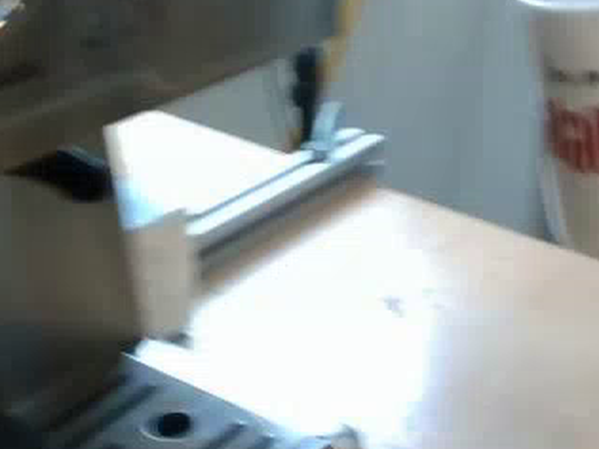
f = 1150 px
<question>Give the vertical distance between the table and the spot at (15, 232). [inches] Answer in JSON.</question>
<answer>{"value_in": 5.5}</answer>
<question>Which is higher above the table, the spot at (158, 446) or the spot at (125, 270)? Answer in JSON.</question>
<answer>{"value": "spot at (125, 270)"}</answer>
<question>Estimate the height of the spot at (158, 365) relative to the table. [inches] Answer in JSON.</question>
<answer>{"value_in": 2.2}</answer>
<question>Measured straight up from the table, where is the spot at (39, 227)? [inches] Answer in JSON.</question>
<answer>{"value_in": 5.3}</answer>
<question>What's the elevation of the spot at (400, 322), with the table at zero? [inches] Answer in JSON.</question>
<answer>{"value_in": 0.0}</answer>
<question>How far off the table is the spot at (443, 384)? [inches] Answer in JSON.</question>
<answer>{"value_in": 0.0}</answer>
